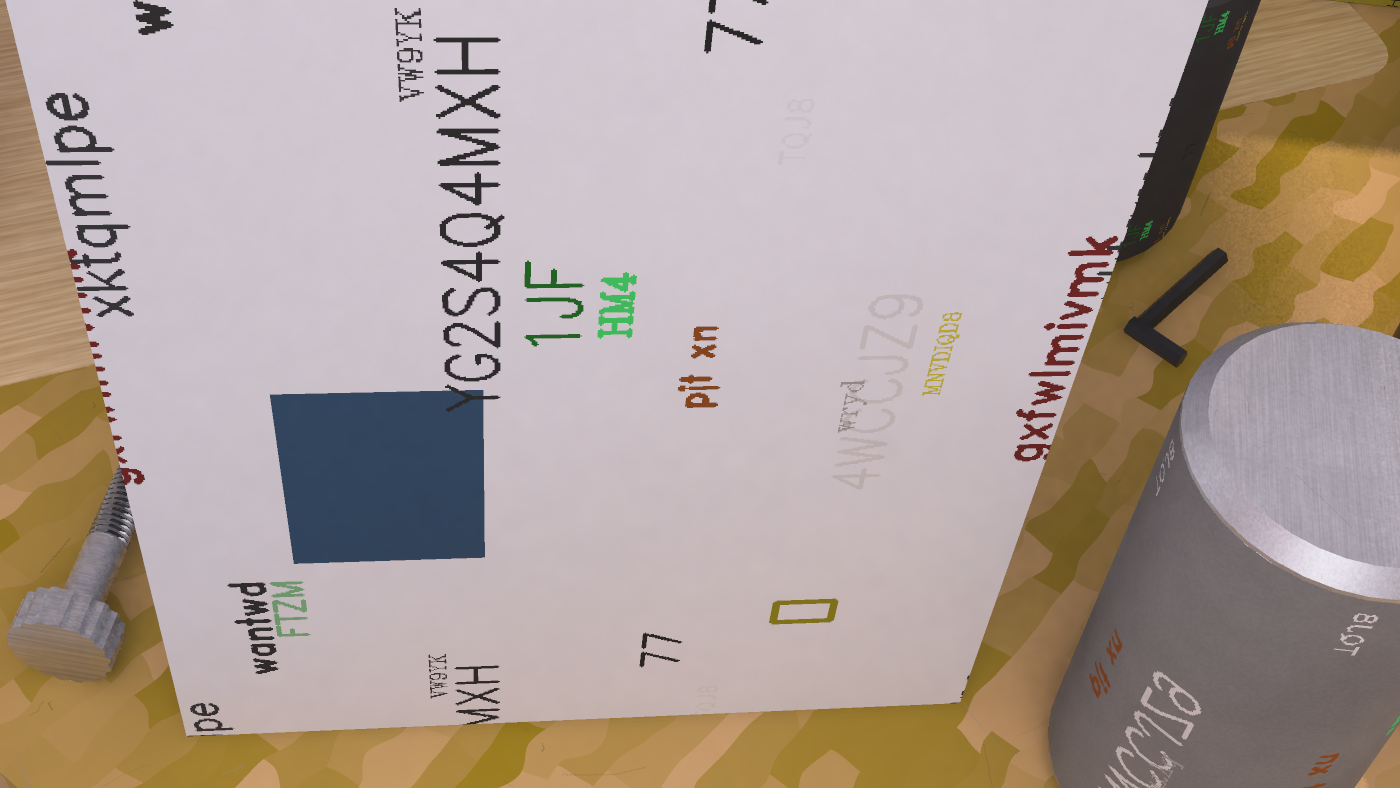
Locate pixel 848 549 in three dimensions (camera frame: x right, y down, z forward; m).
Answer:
(0.031, 0.032, 0.398)

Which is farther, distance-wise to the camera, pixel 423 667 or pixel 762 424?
pixel 423 667

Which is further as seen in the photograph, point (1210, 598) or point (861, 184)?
point (1210, 598)

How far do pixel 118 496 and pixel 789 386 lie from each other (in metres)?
0.18

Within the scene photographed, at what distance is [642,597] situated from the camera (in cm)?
40.4

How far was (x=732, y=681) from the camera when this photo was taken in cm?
43.4

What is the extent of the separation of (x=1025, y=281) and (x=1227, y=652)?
84 millimetres

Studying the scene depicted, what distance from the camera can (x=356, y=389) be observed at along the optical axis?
0.34 m

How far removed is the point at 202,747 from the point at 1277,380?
9.66 inches

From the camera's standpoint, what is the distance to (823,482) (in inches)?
14.93

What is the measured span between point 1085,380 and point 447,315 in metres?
0.24

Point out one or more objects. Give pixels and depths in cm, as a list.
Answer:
- bolt (79, 611): 42.3 cm

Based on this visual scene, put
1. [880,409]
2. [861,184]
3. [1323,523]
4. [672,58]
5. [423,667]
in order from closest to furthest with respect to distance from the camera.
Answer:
[672,58], [861,184], [1323,523], [880,409], [423,667]

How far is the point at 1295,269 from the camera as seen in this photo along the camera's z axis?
557 mm

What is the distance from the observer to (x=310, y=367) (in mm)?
338

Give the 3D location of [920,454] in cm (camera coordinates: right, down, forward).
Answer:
(4.3, 1.2, 37.5)

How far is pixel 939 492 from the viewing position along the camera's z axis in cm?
38.6

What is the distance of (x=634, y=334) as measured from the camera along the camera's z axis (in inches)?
13.38
